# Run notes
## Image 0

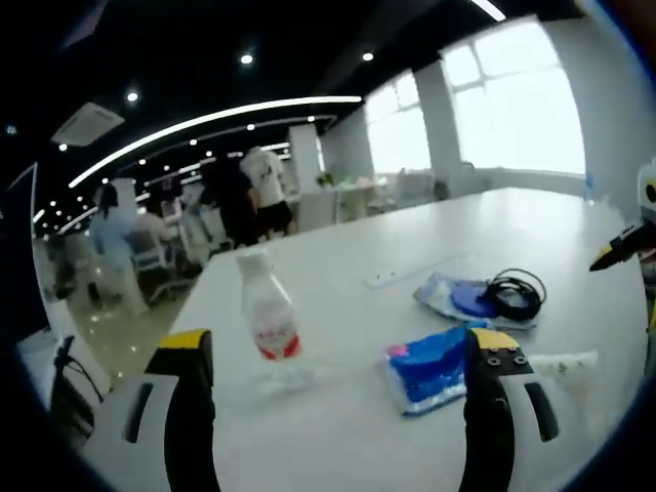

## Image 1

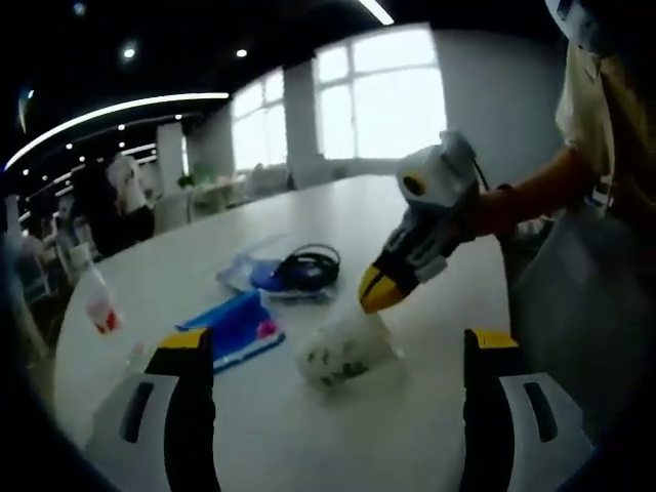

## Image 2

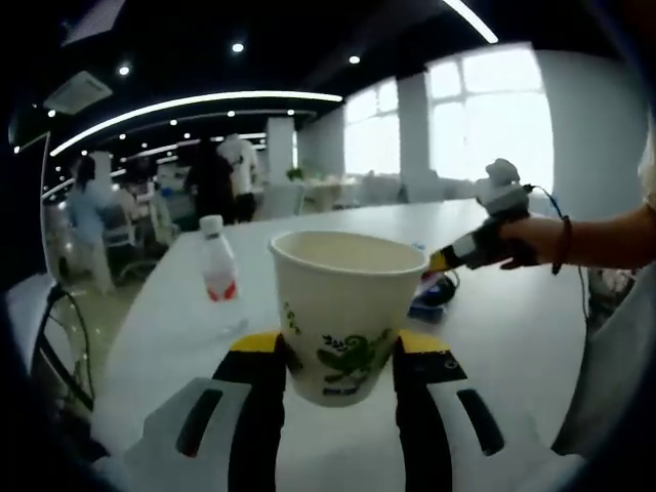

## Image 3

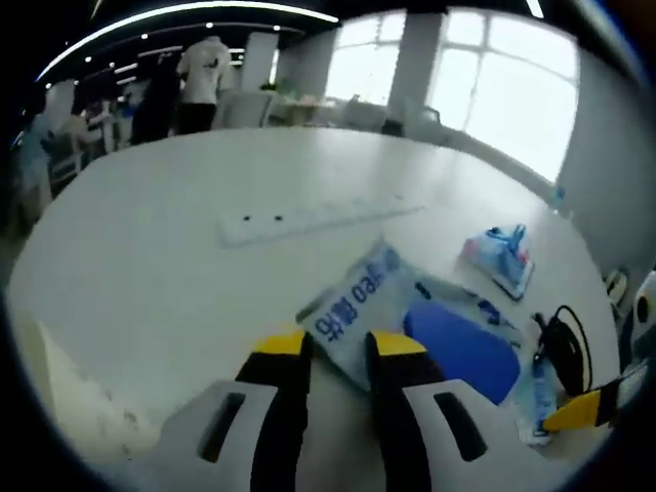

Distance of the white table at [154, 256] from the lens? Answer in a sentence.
The image puts the white table at [154, 256] at a depth of 5.6 inches.
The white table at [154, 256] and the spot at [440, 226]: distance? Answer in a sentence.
The straight-line distance between the white table at [154, 256] and the spot at [440, 226] is 13.1 inches.
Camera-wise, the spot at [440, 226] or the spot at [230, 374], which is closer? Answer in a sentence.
Looking at the spot at [440, 226] and the spot at [230, 374], the camera sits closer to the spot at [230, 374].
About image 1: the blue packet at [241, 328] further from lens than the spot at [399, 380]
yes
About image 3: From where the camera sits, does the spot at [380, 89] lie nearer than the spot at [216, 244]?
no
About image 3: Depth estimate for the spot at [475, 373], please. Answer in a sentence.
The distance between the lens and the spot at [475, 373] is 3.8 inches.
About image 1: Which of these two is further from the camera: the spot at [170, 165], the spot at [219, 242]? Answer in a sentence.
Comparing the spot at [170, 165] with the spot at [219, 242], the object at greater depth is the spot at [170, 165].
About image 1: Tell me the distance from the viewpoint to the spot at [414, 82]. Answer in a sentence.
The range from the camera to the spot at [414, 82] is 71.5 inches.
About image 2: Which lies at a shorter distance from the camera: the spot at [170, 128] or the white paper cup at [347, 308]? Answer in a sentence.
When the spot at [170, 128] and the white paper cup at [347, 308] are compared by distance to the camera, the closer is the white paper cup at [347, 308].
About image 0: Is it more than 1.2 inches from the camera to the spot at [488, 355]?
yes
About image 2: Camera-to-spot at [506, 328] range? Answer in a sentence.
The estimated depth of the spot at [506, 328] from the camera is 9.8 inches.
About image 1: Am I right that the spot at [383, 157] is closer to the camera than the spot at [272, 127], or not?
yes
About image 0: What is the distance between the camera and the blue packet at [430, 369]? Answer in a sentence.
Seen from the camera, the blue packet at [430, 369] lies at a depth of 7.3 inches.
